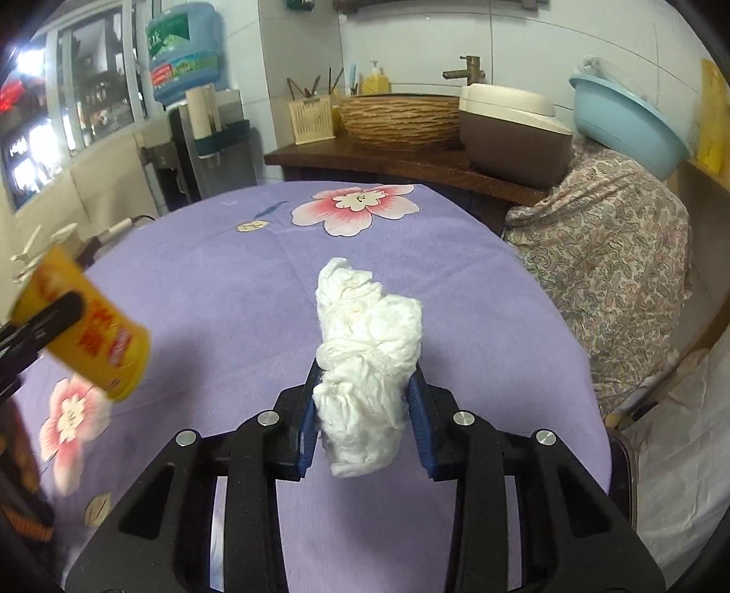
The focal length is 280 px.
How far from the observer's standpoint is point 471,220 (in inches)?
12.29

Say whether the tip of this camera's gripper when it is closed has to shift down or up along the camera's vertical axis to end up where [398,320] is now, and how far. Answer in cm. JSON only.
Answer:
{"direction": "up", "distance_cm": 2.6}

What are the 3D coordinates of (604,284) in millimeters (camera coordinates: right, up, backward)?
(506, 21, -434)

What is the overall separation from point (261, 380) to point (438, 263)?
0.184 metres

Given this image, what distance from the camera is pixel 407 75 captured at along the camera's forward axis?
2.564 feet

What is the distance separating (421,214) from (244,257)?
21.1cm

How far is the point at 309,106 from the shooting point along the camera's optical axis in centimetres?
73.2

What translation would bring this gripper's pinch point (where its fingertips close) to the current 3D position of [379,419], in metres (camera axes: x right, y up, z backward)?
(0.004, -0.007, 0.039)

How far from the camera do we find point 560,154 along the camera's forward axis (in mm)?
381

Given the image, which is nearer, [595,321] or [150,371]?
[150,371]

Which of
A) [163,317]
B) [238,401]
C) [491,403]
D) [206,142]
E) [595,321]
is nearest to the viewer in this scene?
[491,403]

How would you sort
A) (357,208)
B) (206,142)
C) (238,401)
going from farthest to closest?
(206,142), (357,208), (238,401)

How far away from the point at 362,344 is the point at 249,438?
0.055m

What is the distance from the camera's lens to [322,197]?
0.373m

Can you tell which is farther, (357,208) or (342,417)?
(357,208)

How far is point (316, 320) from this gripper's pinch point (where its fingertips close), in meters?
0.108

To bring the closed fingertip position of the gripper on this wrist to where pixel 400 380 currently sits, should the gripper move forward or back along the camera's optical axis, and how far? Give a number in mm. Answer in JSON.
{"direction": "back", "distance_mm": 31}

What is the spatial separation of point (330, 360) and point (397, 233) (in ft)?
0.708

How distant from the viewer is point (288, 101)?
75.4 centimetres

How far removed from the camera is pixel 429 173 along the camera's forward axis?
1.787 ft

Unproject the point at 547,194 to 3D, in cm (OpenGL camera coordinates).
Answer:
(34.8, 19.2, -43.2)

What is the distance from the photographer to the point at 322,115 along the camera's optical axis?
76.6 cm

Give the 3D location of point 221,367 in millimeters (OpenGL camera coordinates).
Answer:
(-116, -59, -199)

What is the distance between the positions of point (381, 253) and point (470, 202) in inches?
15.71

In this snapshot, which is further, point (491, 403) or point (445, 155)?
point (445, 155)

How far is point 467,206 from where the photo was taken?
0.577 meters

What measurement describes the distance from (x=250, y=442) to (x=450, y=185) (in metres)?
0.610
